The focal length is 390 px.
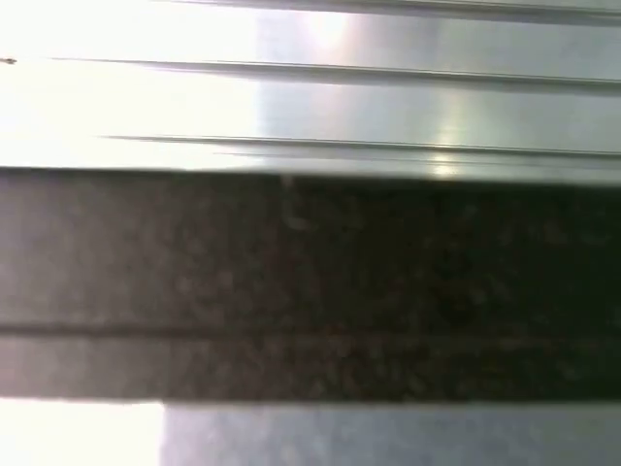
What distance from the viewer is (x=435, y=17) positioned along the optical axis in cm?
20.3

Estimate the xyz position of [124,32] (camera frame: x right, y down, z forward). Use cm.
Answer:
(-9.7, -10.7, 19.7)

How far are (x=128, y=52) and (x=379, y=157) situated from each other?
142mm

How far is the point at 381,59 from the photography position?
202 mm

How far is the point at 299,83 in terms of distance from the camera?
0.664 feet

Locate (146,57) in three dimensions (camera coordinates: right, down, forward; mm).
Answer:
(-86, -94, 198)

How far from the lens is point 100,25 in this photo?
0.197 m

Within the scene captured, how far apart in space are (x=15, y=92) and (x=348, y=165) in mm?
178

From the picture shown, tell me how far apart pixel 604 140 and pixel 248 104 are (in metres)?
0.193

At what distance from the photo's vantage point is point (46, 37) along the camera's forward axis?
0.196 meters

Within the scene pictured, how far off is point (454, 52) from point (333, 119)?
74 millimetres

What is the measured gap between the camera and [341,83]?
0.664ft

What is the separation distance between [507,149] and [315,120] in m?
0.103

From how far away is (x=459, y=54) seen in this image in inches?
7.97

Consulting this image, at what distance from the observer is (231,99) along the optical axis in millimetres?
202

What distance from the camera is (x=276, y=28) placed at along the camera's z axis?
200 mm

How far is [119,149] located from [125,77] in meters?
0.038

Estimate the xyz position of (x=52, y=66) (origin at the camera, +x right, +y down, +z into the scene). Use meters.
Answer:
(-0.134, -0.089, 0.197)
